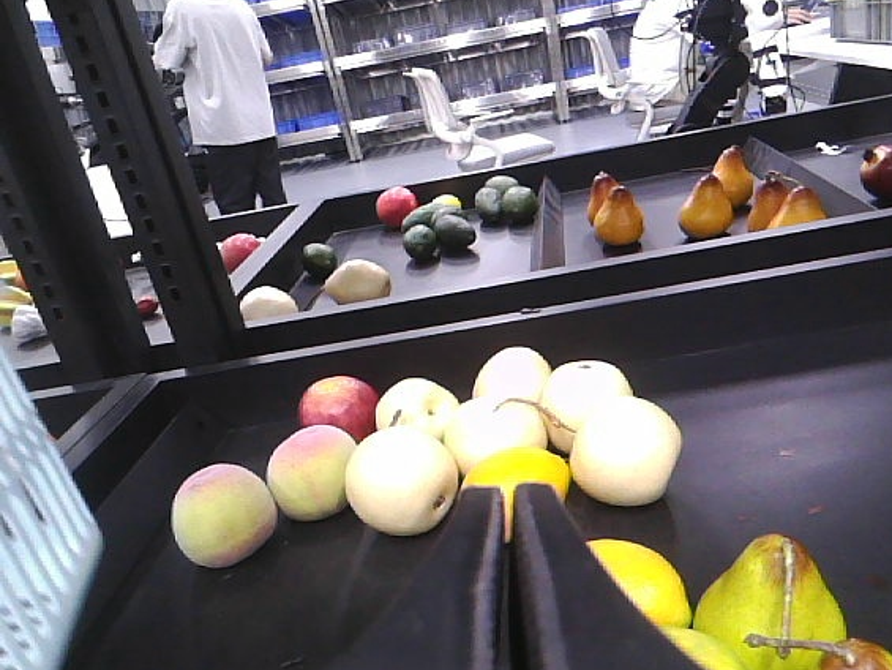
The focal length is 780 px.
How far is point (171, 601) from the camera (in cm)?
59.5
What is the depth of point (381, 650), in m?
0.074
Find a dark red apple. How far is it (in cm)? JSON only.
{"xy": [395, 201], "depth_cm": 149.5}
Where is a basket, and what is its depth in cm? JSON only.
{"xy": [51, 541], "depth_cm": 43.1}
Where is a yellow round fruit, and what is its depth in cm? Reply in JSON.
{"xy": [648, 577], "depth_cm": 43.9}
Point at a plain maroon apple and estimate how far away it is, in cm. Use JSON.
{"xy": [889, 169], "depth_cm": 109.4}
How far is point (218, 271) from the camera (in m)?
0.877
